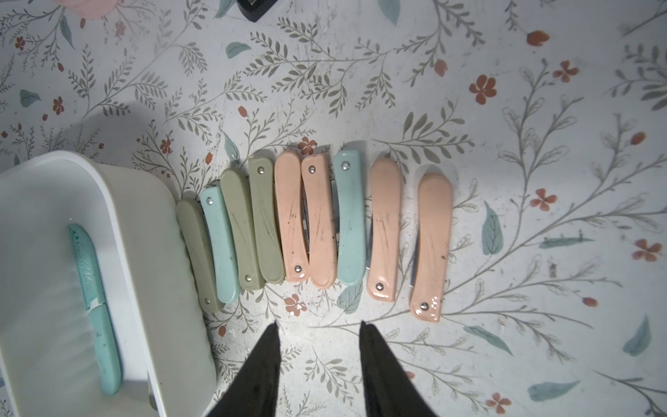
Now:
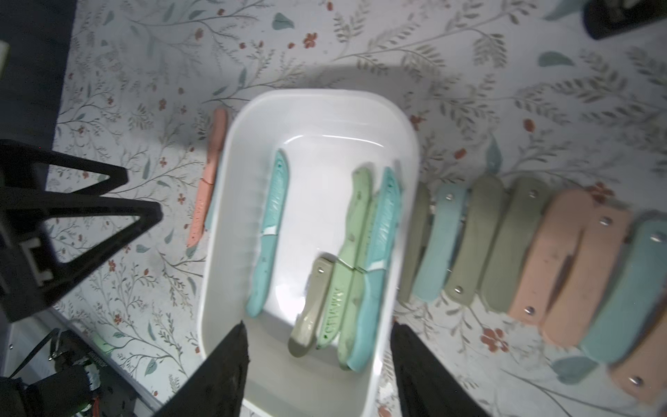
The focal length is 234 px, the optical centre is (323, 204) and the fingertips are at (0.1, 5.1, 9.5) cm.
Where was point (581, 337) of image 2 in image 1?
[334, 271]
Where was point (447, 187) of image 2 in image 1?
[206, 193]
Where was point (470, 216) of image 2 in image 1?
[228, 210]
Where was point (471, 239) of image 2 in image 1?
[237, 230]
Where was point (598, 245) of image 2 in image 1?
[315, 191]
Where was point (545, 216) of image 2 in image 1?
[275, 185]
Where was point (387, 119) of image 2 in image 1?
[78, 170]
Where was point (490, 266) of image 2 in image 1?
[258, 246]
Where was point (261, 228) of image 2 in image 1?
[85, 305]
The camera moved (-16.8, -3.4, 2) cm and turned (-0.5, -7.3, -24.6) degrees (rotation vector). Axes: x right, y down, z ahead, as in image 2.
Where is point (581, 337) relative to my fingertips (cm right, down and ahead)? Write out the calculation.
Same point in image 1: (334, 271)
Lens distortion: small
With the camera's turn undone = (334, 271) rotated by (0.5, 7.3, 24.6) degrees = (334, 274)
Parallax in x = 334 - 581 = -247 px
Pixels from centre = 334 - 323 = 11 px
Depth = (focal length · move right - pixels from centre · move ahead) / parallax = (234 · (-16.8) - 11 · 2) / (-247) = (-3931.2 - 22) / (-247) = -3953.2 / (-247) = 16.0 cm
Right of the camera ≈ 17.7 cm
Down from the camera ≈ 8.5 cm
From the fingertips = (right, down, depth) - fingertips = (17.7, 8.5, 16.0) - (0.1, 5.1, 9.5) = (17.6, 3.4, 6.5) cm
Is that point where the fingertips would close? no
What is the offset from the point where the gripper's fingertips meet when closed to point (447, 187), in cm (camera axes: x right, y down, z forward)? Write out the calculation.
Same point in image 1: (206, 193)
Lens distortion: small
With the camera's turn undone = (206, 193) rotated by (0.5, 7.3, 24.6) degrees = (255, 152)
Parallax in x = 255 - 447 = -192 px
Pixels from centre = 255 - 323 = -68 px
Depth = (focal length · move right - pixels from centre · move ahead) / parallax = (234 · (-16.8) - (-68) · 2) / (-192) = (-3931.2 - (-136)) / (-192) = -3795.2 / (-192) = 19.8 cm
Right of the camera = (x - centre x) · depth / focal length = (447 - 323) · 19.8 / 234 = 10.5 cm
Down from the camera = (y - centre y) · depth / focal length = (187 - 204) · 19.8 / 234 = -1.4 cm
From the fingertips = (right, down, depth) - fingertips = (10.5, -1.4, 19.8) - (0.1, 5.1, 9.5) = (10.4, -6.5, 10.3) cm
Is that point where the fingertips would close? no
